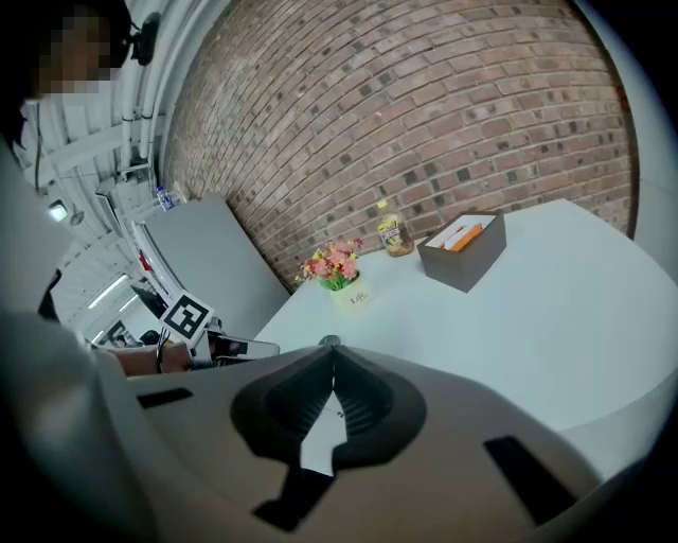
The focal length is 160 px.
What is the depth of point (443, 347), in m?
0.23
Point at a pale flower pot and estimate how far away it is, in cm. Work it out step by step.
Position in the image: (354, 297)
Edges: (336, 304), (368, 287)
Apparent span = √((368 − 336)² + (304 − 287)²) = 36 px
Real span ≈ 9.9 cm
Distance = focal length × real span / apparent span = 160 × 9.9 / 36 = 44.0 cm
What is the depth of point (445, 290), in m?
0.32
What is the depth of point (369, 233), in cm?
69.2
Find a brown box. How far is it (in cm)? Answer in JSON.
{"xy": [460, 270], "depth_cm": 26.7}
